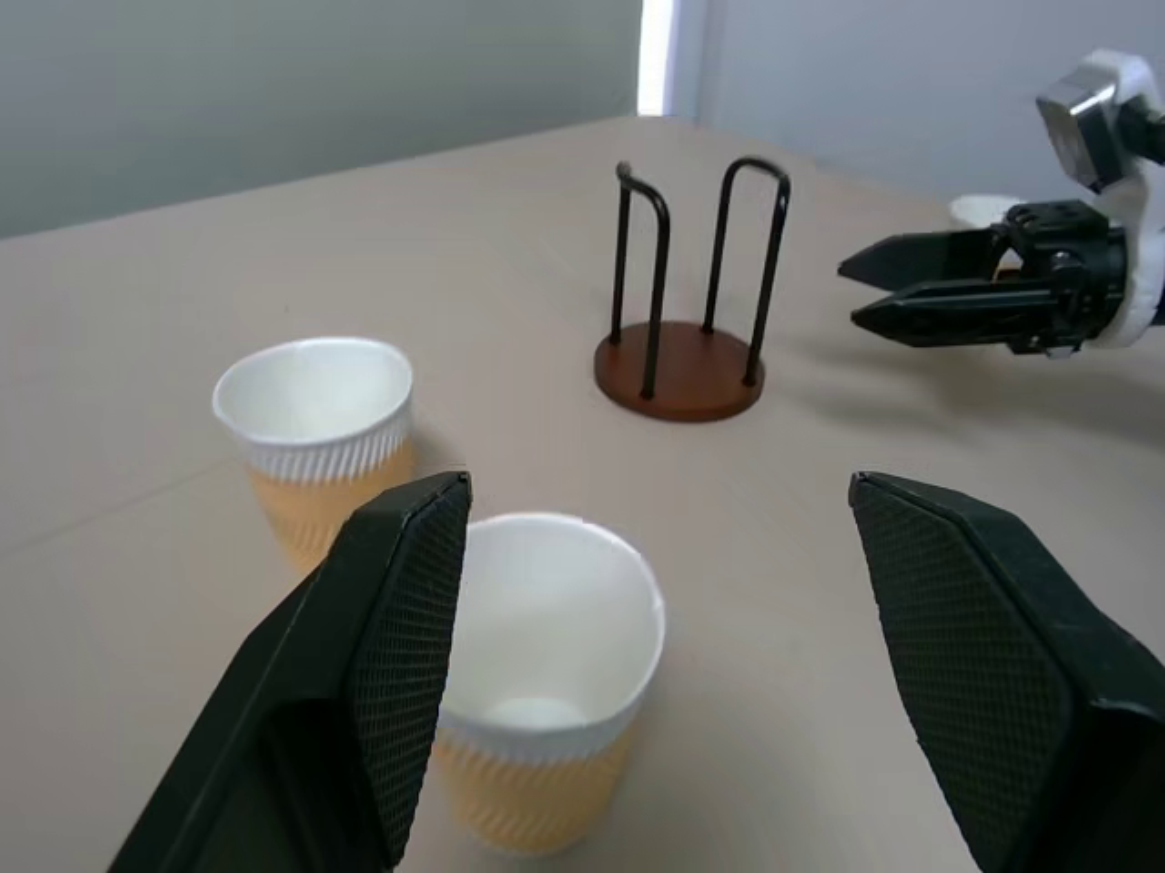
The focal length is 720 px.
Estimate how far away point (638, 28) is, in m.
0.96
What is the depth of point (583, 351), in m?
0.46
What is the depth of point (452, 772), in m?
0.18
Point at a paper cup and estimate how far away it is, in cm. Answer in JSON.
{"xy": [317, 410], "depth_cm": 30.6}
